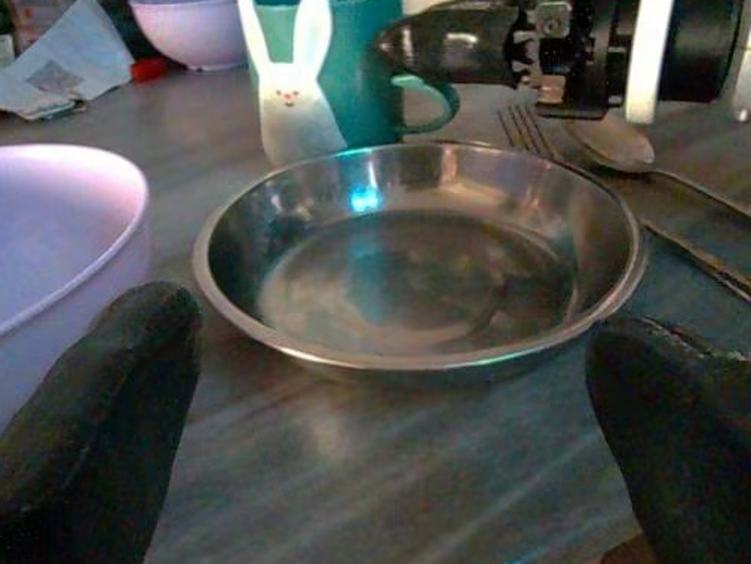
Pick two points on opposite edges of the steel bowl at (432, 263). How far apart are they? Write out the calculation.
True span ≈ 14.9 cm
Opposite edges: (197, 279), (641, 249)
Apparent span = √((641 − 197)² + (279 − 249)²) = 445 px
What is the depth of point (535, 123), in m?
0.366
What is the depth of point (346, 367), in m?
0.166
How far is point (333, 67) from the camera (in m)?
0.269
